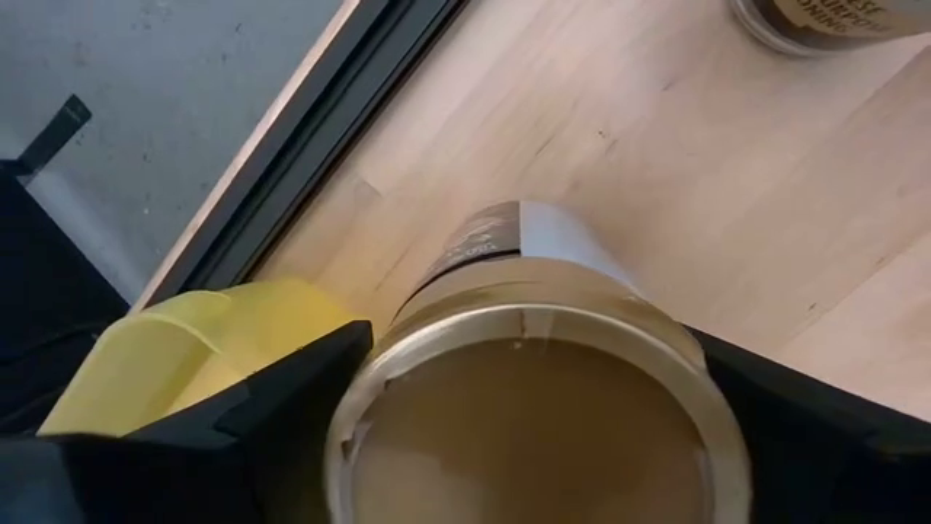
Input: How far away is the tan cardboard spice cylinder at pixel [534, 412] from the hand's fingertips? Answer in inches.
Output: about 1.7 inches
